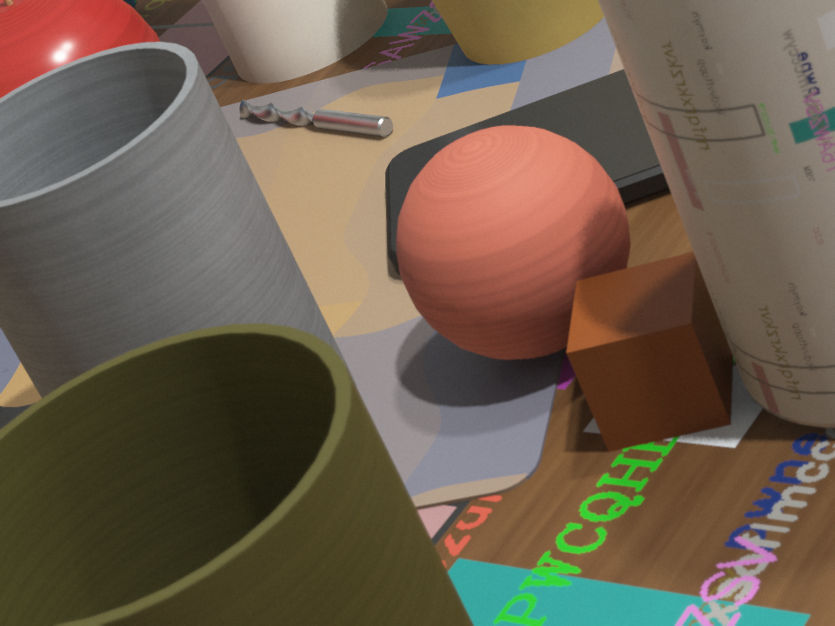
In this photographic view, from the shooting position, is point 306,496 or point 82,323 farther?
point 82,323

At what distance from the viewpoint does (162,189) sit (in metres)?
0.517

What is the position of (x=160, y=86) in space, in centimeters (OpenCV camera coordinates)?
(-6.7, -5.9, 56.6)

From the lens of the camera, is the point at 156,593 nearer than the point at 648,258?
Yes

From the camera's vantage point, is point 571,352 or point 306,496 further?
point 571,352

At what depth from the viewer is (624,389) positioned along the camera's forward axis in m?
0.509

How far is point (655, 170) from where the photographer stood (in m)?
0.605

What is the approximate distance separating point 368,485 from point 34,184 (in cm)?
21.5

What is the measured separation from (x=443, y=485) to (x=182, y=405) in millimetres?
103

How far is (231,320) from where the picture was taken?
537 millimetres

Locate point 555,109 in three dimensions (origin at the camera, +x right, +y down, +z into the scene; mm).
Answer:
(41, -61, 657)

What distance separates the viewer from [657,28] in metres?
0.442

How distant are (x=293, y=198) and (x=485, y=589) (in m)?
0.229

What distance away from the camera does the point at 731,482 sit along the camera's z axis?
49.3cm

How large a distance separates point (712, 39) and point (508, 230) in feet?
0.337

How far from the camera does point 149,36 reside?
0.733 meters

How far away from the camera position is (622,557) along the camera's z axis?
0.486 m
